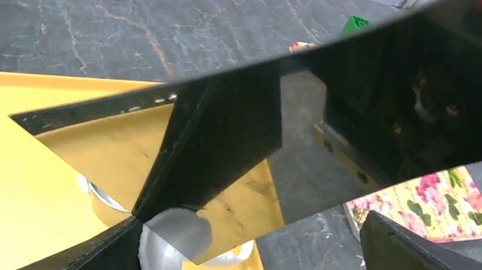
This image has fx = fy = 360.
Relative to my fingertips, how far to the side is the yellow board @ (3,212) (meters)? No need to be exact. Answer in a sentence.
For the fingers to line up with the yellow board @ (3,212), the hand should shift 0.18 m to the left.

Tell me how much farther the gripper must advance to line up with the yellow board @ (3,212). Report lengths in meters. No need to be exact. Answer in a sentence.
Along the tool axis, the yellow board @ (3,212) sits beyond the tool tip by 0.06 m.

